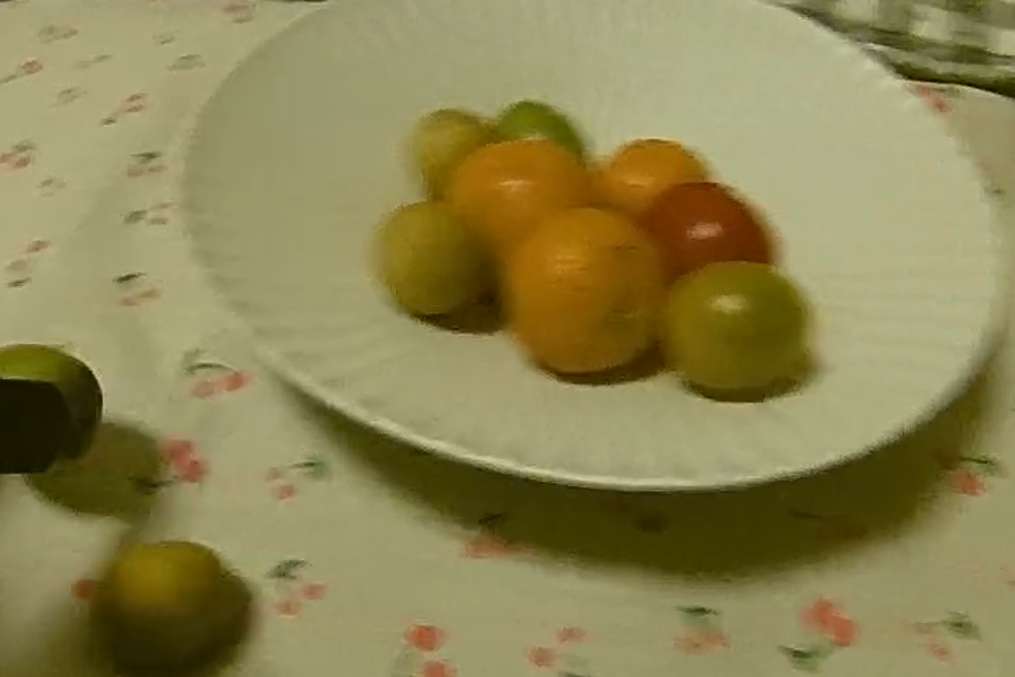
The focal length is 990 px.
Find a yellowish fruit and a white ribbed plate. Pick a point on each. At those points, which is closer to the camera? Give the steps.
Yellowish fruit: at (170, 603), depth: about 19.3 cm
White ribbed plate: at (890, 148), depth: about 24.2 cm
Compare the depths: 19.3 < 24.2
Closer to the camera: yellowish fruit
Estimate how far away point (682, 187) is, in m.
0.224
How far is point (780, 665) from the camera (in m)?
0.192
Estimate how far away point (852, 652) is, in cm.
19.3
